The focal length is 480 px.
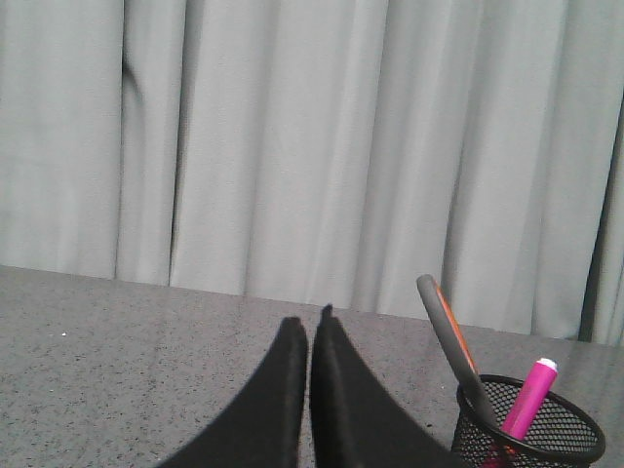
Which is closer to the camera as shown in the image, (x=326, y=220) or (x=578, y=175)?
(x=326, y=220)

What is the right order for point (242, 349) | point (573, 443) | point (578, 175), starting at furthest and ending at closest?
point (578, 175) > point (242, 349) > point (573, 443)

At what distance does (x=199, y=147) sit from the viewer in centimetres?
63.3

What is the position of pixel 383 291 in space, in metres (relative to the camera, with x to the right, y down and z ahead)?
(0.106, 0.114, 0.716)

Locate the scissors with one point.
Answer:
(450,336)

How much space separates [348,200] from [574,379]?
36.6 centimetres

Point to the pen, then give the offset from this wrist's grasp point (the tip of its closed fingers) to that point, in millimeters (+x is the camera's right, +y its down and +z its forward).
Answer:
(528, 398), offset (149, 93, 217)

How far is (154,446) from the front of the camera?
0.36 m

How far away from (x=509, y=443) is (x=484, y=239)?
0.46 m

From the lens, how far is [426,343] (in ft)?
2.09

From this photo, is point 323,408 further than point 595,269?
No

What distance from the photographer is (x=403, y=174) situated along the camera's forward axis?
0.69 meters

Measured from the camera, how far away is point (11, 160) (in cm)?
62.5

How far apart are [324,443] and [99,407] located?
0.38 m

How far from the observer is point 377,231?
712mm

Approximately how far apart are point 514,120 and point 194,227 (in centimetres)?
47.2

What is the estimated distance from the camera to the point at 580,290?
783 mm

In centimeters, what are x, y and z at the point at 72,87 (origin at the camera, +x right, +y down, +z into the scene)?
(-30.2, -16.0, 61.0)

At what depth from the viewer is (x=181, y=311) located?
59.7cm

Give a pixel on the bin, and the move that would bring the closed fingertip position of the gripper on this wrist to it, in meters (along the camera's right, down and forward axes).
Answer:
(546,440), offset (0.165, 0.126, 0.226)
